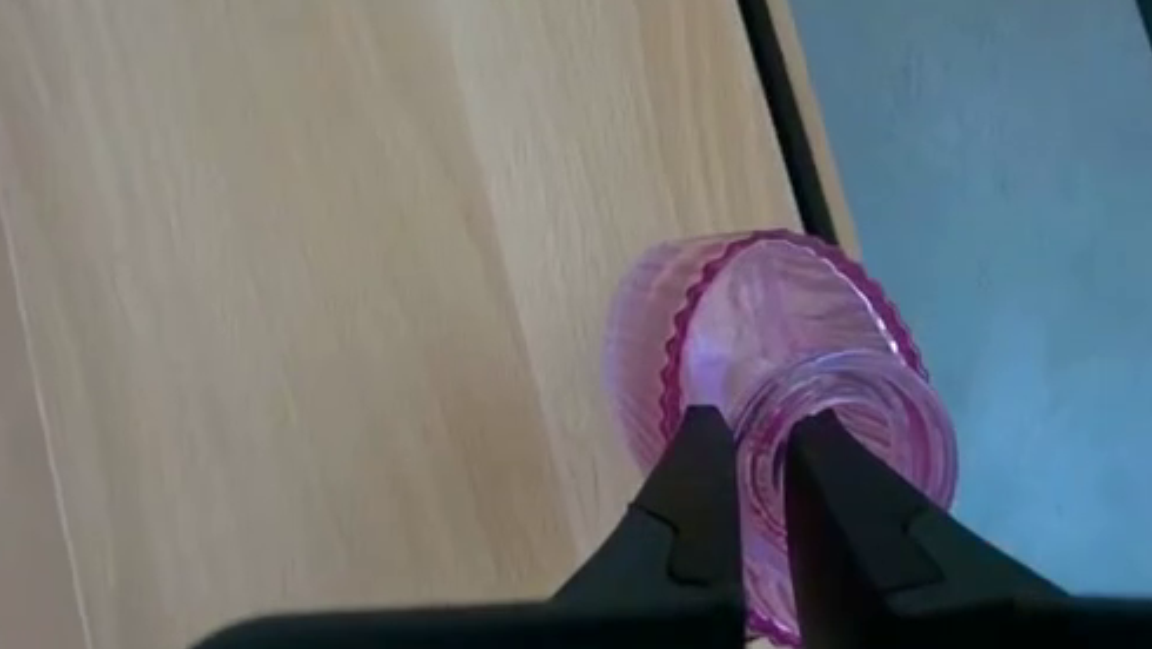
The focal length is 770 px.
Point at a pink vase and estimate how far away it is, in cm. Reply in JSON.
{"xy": [734, 349], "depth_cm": 12.5}
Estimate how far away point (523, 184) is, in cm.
20.8
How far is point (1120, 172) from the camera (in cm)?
131.2
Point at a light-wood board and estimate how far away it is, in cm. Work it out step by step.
Pixel: (276, 255)
Edges: (26, 327), (780, 169)
Size in pixels = √((780 - 26)² + (327 - 169)²) = 770 px
Actual size ≈ 19.3 cm
Depth = focal length · actual size / size in pixels = 770 · 19.3 / 770 = 19.3 cm
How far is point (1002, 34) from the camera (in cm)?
129.4
